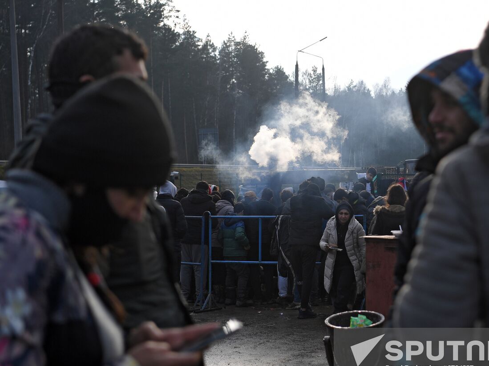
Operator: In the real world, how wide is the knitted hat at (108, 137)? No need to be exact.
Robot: 0.2 m.
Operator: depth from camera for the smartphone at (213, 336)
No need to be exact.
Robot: 1.6 m.
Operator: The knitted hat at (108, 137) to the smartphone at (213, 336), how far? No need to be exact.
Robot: 0.4 m.
